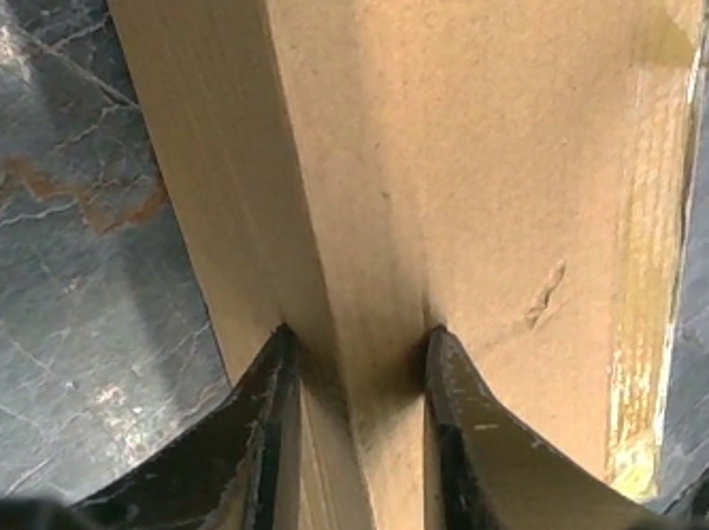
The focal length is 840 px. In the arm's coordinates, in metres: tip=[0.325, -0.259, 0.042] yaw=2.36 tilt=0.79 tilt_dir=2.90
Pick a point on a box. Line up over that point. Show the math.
Box: pixel (411, 30)
Where the gripper would land: (246, 275)
Gap right in the picture ≈ -0.005 m (measured in the arm's xy plane; from this camera angle, the point appears right of the landing spot)
Gap up in the picture ≈ 0.062 m
Picture right, in the arm's axes = (cos(yaw), sin(yaw)) = (cos(2.36), sin(2.36)) = (-0.710, 0.704)
Picture up, in the arm's axes = (-sin(yaw), cos(yaw)) = (-0.704, -0.710)
Move = gap right · picture right + gap up · picture up = -0.005 · (-0.710, 0.704) + 0.062 · (-0.704, -0.710) = (-0.040, -0.048) m
Target = tip + move = (0.325, -0.259) + (-0.040, -0.048) = (0.285, -0.307) m
Distance to move = √((-0.040)² + (-0.048)²) = 0.062 m
Lined up before moving (within 0.02 m)? 0.062 ≥ 0.02, so no
